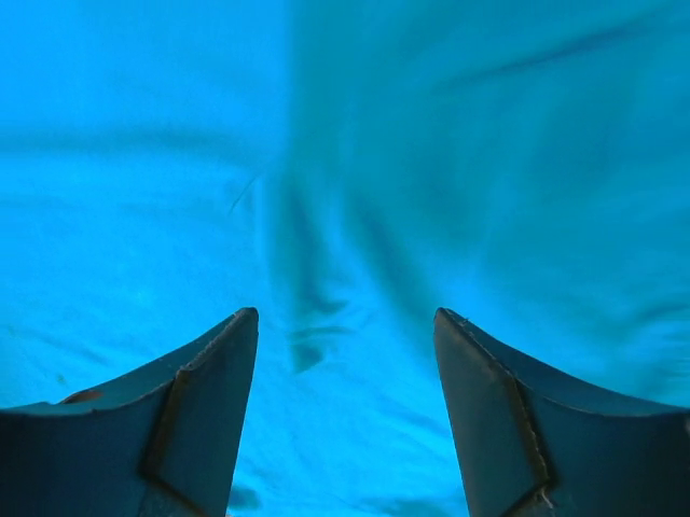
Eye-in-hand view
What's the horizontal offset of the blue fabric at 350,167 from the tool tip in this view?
right by 3 mm
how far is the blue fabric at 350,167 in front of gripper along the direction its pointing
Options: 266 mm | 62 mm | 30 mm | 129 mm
62 mm
